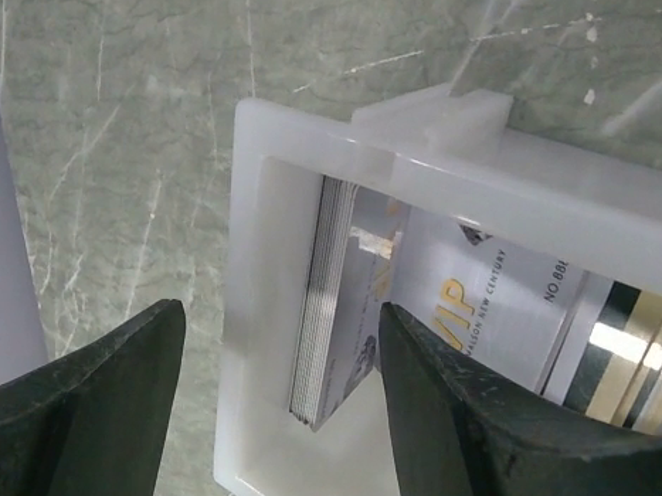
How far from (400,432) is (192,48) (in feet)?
0.582

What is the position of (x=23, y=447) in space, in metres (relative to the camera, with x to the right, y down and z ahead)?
(-0.034, 0.022, 0.059)

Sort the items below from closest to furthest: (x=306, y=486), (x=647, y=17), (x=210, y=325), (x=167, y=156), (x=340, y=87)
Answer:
(x=647, y=17)
(x=306, y=486)
(x=340, y=87)
(x=167, y=156)
(x=210, y=325)

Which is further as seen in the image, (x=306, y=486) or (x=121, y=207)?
(x=121, y=207)

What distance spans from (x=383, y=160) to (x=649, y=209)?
58 millimetres

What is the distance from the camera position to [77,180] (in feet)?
0.962

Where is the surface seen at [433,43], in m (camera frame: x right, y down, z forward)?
(0.031, -0.063, 0.171)

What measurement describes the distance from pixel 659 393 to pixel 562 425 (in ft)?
0.345

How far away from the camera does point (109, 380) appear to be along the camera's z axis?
8.8 cm

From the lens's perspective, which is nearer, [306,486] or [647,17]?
[647,17]

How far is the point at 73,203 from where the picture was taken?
0.303 meters

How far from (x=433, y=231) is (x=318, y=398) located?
6.2 centimetres

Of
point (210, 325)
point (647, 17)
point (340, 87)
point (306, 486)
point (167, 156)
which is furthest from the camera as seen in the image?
point (210, 325)

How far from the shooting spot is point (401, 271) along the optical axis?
0.183 meters

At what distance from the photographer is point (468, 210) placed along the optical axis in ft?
0.333

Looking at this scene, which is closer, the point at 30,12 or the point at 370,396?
the point at 370,396

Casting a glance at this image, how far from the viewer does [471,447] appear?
64 millimetres

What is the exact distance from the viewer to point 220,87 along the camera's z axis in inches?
8.66

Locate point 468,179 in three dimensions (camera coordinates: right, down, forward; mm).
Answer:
(24, -12, 99)

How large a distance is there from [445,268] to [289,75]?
0.090 m

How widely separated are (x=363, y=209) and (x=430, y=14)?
67 mm

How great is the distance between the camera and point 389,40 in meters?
0.177

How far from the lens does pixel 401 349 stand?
0.364 ft
